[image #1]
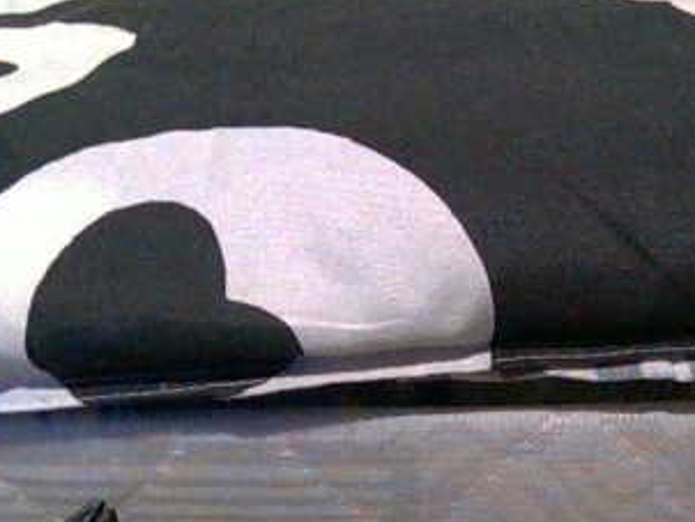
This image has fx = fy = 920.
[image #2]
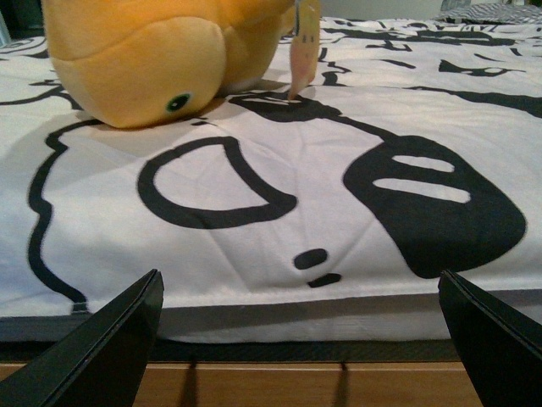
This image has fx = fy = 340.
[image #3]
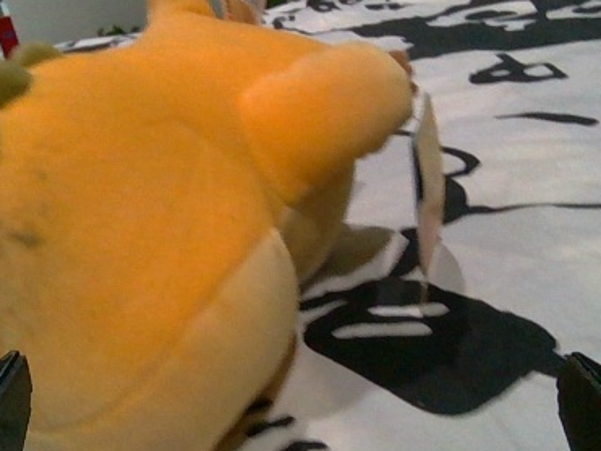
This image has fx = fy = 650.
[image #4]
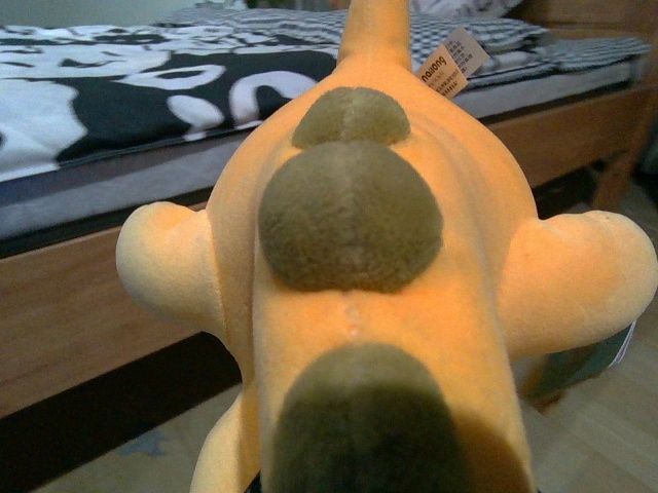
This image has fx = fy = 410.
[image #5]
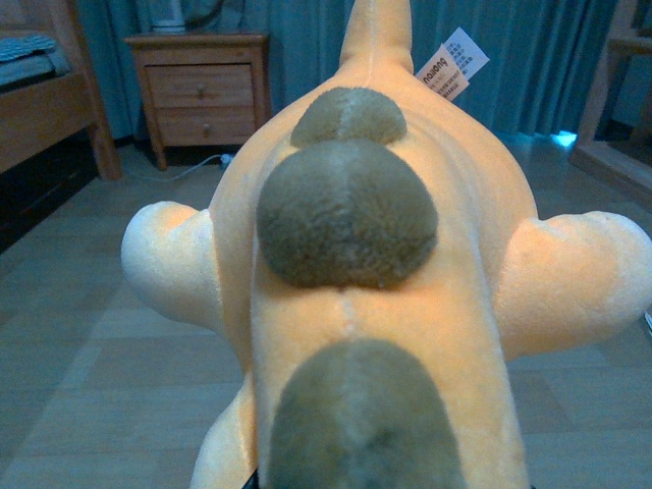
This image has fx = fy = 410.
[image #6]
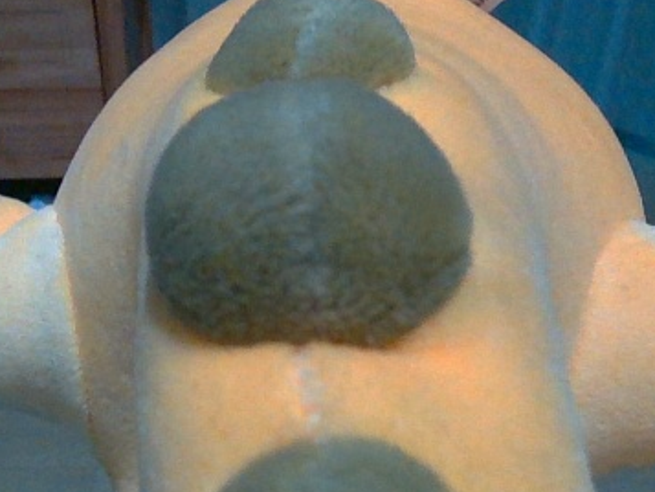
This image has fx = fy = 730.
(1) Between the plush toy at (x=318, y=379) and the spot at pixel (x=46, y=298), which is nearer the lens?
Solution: the plush toy at (x=318, y=379)
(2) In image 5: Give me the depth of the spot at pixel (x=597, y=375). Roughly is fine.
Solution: 76 cm
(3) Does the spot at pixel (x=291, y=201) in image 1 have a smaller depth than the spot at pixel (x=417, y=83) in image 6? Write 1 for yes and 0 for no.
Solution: 0
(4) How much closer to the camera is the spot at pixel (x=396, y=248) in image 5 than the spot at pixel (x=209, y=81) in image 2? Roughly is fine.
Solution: 15 cm
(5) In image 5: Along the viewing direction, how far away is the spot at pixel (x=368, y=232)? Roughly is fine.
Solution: 6 cm
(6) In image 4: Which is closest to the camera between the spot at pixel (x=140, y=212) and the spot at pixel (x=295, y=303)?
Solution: the spot at pixel (x=295, y=303)
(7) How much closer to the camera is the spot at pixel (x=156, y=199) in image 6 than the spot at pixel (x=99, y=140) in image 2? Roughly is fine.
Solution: 13 cm
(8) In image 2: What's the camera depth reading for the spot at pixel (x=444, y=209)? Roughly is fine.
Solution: 16 cm
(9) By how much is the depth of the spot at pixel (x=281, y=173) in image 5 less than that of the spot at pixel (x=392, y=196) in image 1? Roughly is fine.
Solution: 12 cm
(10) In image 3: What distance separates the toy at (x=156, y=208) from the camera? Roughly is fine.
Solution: 17 cm
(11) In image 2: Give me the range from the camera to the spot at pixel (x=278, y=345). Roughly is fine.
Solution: 16 cm
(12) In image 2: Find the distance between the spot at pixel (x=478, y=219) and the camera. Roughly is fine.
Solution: 15 cm
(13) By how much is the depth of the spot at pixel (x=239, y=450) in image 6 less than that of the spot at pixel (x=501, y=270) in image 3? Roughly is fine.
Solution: 20 cm
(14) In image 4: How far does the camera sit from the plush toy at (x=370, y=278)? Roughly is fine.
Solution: 6 cm
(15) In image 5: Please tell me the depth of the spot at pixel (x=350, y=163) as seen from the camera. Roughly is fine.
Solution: 7 cm
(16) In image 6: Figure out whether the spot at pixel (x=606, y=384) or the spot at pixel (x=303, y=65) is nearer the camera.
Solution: the spot at pixel (x=303, y=65)
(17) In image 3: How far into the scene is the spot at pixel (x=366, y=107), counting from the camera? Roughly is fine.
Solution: 22 cm
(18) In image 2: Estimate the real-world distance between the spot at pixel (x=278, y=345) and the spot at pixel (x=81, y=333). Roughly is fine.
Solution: 11 cm
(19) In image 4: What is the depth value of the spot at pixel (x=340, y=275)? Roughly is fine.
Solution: 6 cm
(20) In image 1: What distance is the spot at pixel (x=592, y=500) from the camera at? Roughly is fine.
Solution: 20 cm
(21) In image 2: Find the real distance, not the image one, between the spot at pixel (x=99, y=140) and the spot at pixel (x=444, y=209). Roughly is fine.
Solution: 19 cm
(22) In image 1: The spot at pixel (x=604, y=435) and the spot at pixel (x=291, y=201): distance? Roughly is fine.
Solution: 8 cm
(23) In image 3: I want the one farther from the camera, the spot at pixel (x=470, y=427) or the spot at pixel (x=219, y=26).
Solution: the spot at pixel (x=219, y=26)
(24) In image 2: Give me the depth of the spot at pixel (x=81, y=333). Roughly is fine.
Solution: 7 cm
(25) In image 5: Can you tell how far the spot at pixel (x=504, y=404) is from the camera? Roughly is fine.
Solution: 7 cm
